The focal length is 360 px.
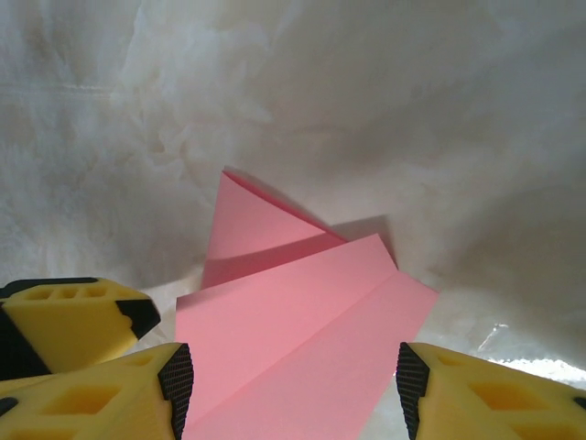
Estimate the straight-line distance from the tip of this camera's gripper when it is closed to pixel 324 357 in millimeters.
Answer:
58

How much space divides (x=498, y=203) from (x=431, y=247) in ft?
0.074

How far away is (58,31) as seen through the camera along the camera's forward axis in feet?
0.694

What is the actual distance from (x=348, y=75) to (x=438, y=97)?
0.095ft

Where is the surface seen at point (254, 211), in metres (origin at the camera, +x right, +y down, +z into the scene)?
(-0.016, -0.005, 0.151)

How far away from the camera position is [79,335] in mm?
166

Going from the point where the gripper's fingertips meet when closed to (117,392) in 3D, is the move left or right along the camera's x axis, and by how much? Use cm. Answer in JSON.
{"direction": "left", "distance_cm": 3.4}

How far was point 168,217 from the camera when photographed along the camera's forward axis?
0.620 ft

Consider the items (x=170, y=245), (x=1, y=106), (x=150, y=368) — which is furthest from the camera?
(x=1, y=106)

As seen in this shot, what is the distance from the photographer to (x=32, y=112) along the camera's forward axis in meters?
0.261

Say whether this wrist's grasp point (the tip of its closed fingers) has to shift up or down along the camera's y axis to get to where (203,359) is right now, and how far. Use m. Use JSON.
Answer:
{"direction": "down", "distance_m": 0.038}

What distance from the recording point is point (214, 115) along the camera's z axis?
0.497 ft

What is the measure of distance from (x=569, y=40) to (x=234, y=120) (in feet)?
0.354

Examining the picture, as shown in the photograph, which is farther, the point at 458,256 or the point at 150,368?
the point at 458,256

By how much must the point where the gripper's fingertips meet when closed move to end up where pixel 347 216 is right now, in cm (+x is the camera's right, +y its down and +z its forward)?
(1.8, -3.8, 3.2)

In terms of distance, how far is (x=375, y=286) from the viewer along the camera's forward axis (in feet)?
0.410

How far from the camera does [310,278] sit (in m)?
0.140

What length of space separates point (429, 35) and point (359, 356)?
0.359 ft

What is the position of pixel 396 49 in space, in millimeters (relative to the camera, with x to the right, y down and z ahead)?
(30, -50, 102)

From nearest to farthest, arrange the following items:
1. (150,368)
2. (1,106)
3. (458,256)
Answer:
(150,368) < (458,256) < (1,106)

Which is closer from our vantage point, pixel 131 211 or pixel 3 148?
pixel 131 211

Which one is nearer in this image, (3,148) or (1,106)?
(1,106)

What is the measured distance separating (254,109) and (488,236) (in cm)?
9.3

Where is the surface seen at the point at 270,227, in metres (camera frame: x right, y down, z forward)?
(-0.009, 0.002, 0.148)

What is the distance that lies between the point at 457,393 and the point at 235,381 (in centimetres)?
14.4

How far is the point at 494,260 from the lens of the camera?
0.329ft

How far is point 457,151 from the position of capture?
9.9 cm
